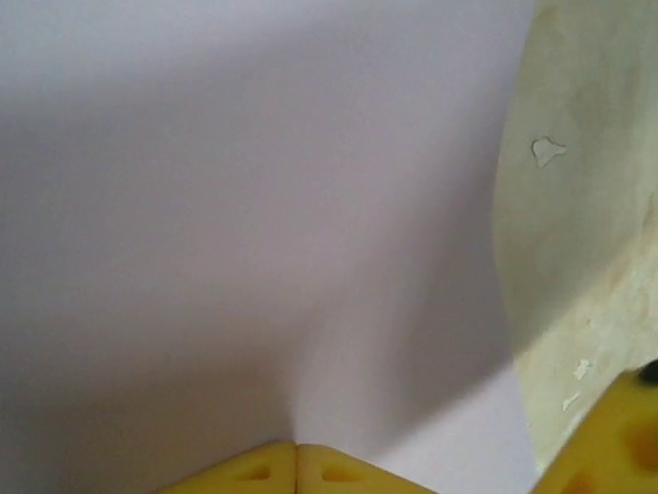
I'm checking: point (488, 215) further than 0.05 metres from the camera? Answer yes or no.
yes
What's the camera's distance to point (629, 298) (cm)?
19.1 centimetres
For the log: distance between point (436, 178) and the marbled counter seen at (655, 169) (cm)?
11.4 centimetres
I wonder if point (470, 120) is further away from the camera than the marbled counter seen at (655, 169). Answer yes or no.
no
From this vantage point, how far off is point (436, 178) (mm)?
110 millimetres
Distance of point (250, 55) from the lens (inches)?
3.0 inches
